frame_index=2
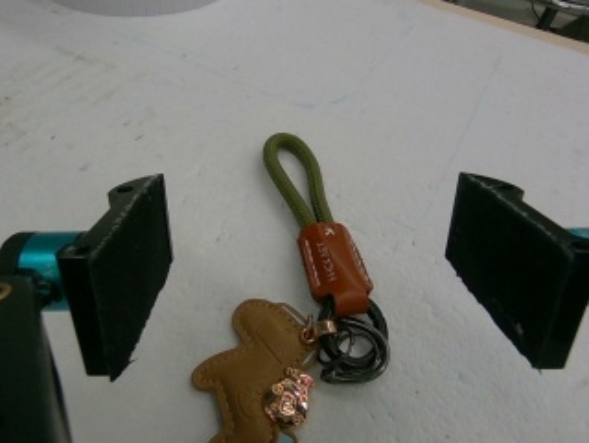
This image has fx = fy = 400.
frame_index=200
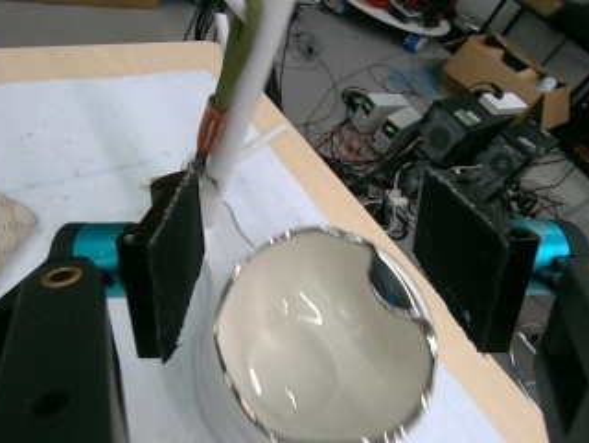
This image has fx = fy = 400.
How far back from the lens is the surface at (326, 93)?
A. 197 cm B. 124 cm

A

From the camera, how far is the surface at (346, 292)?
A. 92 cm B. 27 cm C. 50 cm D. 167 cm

B

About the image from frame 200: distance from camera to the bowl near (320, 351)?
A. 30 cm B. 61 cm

A

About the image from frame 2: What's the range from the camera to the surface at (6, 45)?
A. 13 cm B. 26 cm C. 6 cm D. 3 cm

B

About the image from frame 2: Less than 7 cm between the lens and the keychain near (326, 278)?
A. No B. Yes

A

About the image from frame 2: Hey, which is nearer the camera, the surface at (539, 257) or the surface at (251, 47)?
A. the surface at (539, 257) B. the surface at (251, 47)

A

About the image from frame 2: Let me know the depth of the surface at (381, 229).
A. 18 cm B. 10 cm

A

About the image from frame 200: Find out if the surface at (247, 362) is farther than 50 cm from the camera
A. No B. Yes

A

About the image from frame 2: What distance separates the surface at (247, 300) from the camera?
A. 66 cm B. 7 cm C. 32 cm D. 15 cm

D

